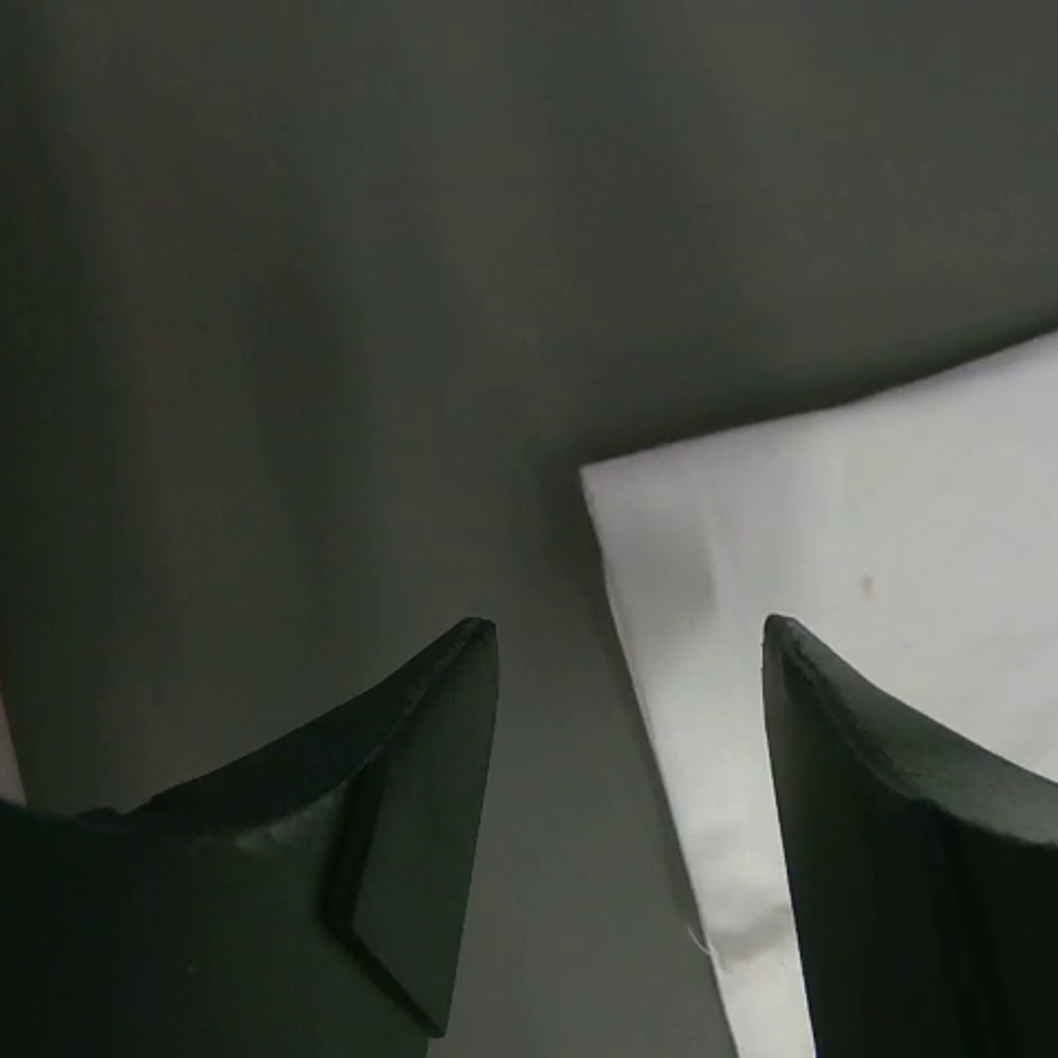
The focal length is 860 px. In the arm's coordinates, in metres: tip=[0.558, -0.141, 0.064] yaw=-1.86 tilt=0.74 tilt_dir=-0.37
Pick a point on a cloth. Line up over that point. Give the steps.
Cloth: at (1054, 538)
Going straight down, the gripper lands at: (617, 598)
Gap right in the image ≈ 0.096 m
Gap up in the image ≈ 0.012 m
Image right, in the arm's axes = (cos(yaw), sin(yaw)) = (cos(-1.86), sin(-1.86)) = (-0.285, -0.958)
Image up, in the arm's axes = (-sin(yaw), cos(yaw)) = (0.958, -0.285)
Move = gap right × image right + gap up × image up = 0.096 × (-0.285, -0.958) + 0.012 × (0.958, -0.285) = (-0.016, -0.095) m
Target = tip + move = (0.558, -0.141) + (-0.016, -0.095) = (0.542, -0.236) m
Length of the move = √((-0.016)² + (-0.095)²) = 0.096 m
Lined up to begin with (within 0.02 m)? 0.096 ≥ 0.02, so no
